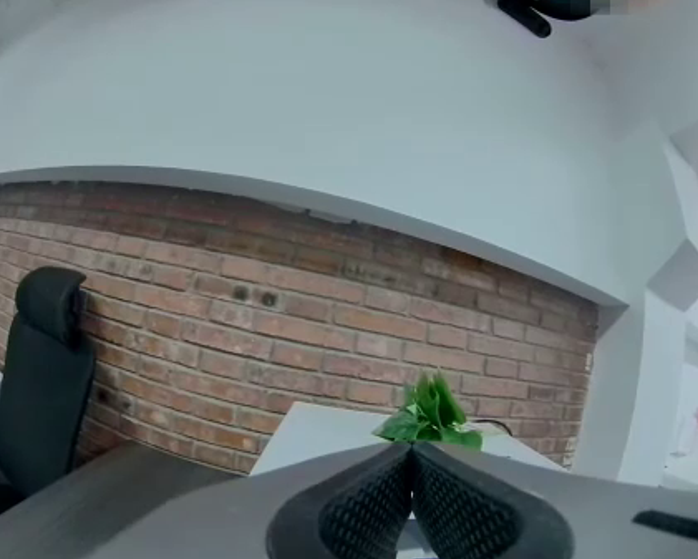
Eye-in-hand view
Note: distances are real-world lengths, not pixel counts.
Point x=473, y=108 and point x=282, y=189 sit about 21.5 in from each other.
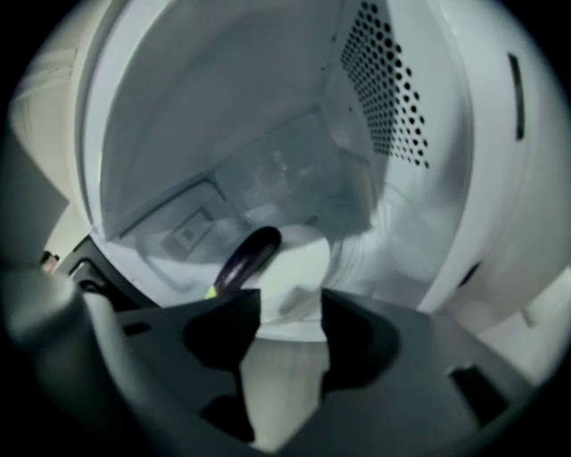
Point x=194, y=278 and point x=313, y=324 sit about 8.1 in from each other.
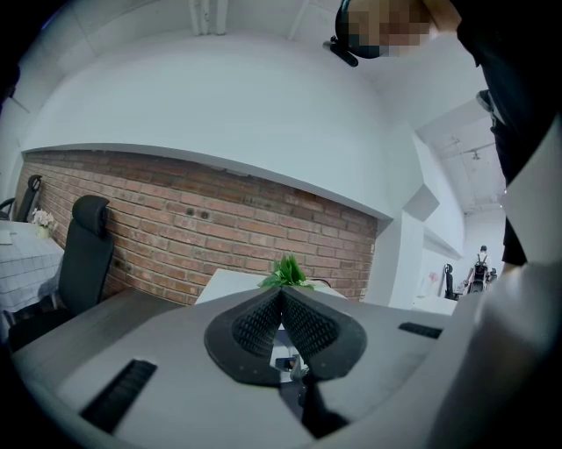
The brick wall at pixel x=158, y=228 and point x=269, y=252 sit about 20.8 in from each other.
